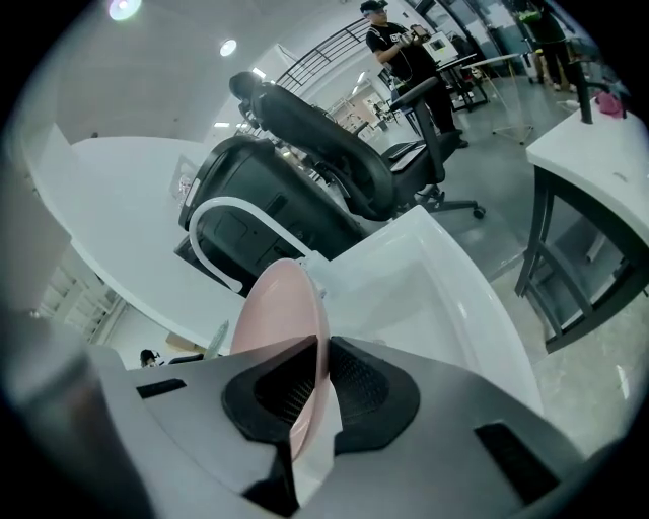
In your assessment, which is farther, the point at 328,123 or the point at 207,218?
the point at 207,218

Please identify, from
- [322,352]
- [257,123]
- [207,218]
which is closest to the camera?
[322,352]

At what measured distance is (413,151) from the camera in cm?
58.6

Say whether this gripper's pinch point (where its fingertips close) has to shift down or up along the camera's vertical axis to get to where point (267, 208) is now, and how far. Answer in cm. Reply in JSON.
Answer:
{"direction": "up", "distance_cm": 26.6}

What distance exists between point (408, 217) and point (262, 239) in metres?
0.60

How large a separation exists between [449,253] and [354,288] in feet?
0.69

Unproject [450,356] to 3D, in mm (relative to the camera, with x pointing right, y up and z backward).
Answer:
(265, -206, -237)

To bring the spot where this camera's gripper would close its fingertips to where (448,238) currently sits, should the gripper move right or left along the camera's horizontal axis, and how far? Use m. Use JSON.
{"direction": "right", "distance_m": 0.225}

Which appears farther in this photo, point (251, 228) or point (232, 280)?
point (251, 228)

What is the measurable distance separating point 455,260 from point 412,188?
1.474ft

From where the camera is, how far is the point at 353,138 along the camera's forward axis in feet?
1.39

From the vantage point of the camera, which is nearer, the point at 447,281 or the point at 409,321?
the point at 447,281

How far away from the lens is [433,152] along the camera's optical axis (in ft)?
1.37

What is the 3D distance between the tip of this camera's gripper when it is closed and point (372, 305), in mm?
298

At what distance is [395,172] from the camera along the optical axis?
579 mm

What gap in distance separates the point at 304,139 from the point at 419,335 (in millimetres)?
727

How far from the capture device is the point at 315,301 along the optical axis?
4.65 inches

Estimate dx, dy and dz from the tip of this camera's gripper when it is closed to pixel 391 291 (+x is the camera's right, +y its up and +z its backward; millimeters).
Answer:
(160, -21, -226)

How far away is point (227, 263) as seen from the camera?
0.85 metres

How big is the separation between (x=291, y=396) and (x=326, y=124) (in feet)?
1.94

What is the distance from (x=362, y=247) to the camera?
1.229 ft

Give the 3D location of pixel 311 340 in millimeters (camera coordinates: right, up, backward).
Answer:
(-9, -56, -99)

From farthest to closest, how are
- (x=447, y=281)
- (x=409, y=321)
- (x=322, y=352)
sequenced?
(x=409, y=321), (x=447, y=281), (x=322, y=352)

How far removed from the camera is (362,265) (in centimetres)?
36.8

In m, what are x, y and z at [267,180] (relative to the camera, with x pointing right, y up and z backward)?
(-0.232, 0.314, -0.549)

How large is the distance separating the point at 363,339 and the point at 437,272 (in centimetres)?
29.6

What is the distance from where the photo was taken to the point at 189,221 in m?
0.55
